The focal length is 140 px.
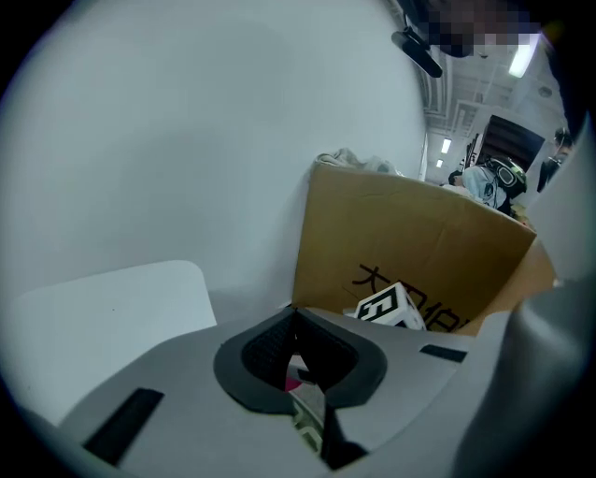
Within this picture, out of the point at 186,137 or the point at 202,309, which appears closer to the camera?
the point at 202,309

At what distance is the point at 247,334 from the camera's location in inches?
2.65

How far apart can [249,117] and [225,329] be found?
34.2 cm

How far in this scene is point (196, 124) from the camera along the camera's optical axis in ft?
0.56

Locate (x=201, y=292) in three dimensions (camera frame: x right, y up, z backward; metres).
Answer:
(-0.101, -0.056, -0.125)

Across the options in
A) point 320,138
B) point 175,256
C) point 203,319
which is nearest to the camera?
point 203,319

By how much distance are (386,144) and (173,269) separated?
0.97m

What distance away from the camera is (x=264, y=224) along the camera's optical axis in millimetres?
356

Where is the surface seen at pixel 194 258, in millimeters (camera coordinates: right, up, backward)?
(-225, -43, -265)

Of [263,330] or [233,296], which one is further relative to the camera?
[233,296]

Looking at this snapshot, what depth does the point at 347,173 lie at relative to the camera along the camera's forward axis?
29.5 cm

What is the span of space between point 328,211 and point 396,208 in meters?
0.17

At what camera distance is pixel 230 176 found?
0.26m

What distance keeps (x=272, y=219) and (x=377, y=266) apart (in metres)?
0.28

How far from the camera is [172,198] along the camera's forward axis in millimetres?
197

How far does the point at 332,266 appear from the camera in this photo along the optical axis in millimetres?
377

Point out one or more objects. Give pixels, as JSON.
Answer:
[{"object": "lid", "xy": [102, 308]}]

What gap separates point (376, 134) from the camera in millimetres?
525
